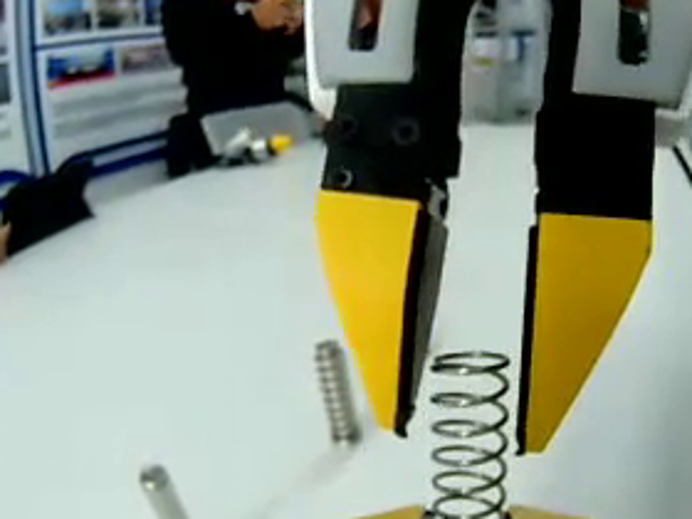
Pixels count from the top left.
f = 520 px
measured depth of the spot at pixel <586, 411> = 10 in.
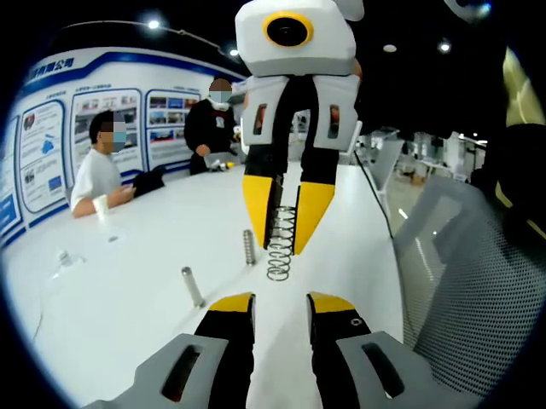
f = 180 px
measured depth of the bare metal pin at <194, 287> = 7 in.
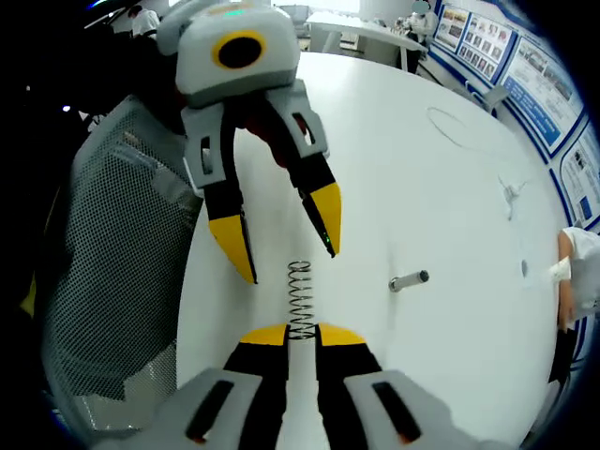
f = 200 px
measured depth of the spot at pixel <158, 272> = 7 in.
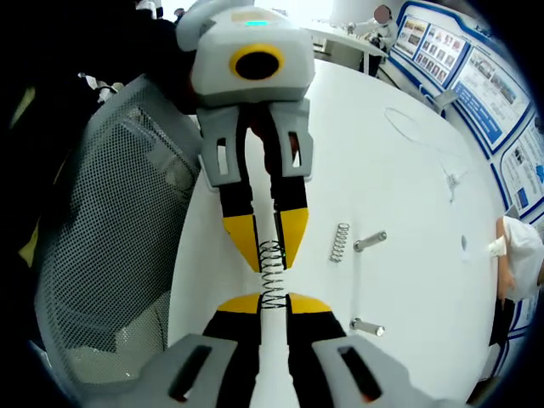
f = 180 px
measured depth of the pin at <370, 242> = 8 in.
